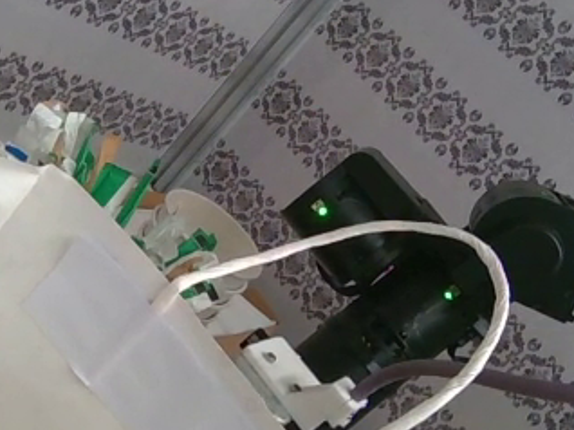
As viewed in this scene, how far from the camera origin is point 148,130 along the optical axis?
0.974 metres

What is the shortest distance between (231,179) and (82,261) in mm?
776

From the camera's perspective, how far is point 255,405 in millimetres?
225

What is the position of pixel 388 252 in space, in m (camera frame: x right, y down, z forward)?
(0.057, 0.021, 0.411)

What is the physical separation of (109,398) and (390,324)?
198mm

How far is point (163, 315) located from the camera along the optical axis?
23.4 centimetres

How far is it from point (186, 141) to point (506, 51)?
17.54 inches

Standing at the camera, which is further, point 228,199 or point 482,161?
point 228,199

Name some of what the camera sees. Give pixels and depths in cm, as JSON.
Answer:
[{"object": "upright white paper bag", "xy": [20, 367], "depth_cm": 25.2}]

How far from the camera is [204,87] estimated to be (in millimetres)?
978

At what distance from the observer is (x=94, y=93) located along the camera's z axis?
2.788ft

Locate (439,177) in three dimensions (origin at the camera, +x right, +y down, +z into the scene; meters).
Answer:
(0.181, -0.044, 0.872)

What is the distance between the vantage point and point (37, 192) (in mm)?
243

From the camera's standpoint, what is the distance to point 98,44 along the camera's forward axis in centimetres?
79.4

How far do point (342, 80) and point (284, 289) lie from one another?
0.287 meters

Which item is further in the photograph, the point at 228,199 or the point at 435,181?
the point at 228,199

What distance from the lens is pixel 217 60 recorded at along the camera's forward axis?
3.130 feet

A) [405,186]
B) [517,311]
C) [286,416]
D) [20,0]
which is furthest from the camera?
[517,311]
